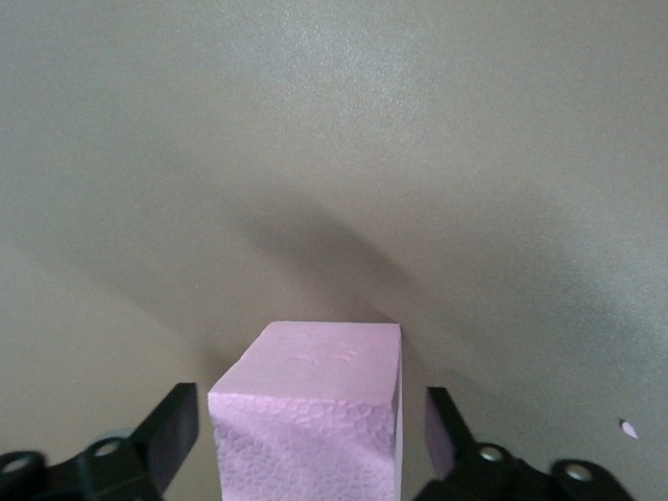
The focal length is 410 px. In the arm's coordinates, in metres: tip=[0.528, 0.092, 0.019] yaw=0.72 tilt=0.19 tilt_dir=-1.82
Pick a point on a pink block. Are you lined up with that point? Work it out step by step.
Pink block: pixel (313, 407)
Spot straight below the gripper: (311, 407)
Error right in the picture ≈ 0.010 m
Error up in the picture ≈ 0.025 m
Picture right, in the arm's axes = (cos(yaw), sin(yaw)) = (cos(0.72), sin(0.72)) = (0.752, 0.659)
Picture up, in the arm's axes = (-sin(yaw), cos(yaw)) = (-0.659, 0.752)
Move = error right × picture right + error up × picture up = 0.010 × (0.752, 0.659) + 0.025 × (-0.659, 0.752) = (-0.009, 0.025) m
New position = tip + move = (0.528, 0.092) + (-0.009, 0.025) = (0.519, 0.117) m
Length of the move = √((-0.009)² + 0.025²) = 0.027 m
Lined up (within 0.02 m)? 0.027 ≥ 0.02, so no
